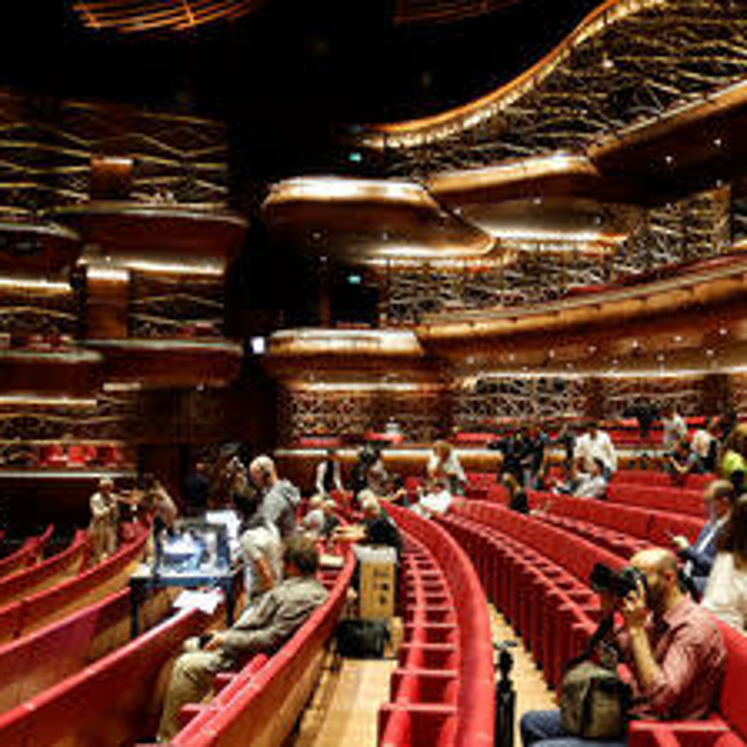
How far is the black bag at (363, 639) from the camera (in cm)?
450.8
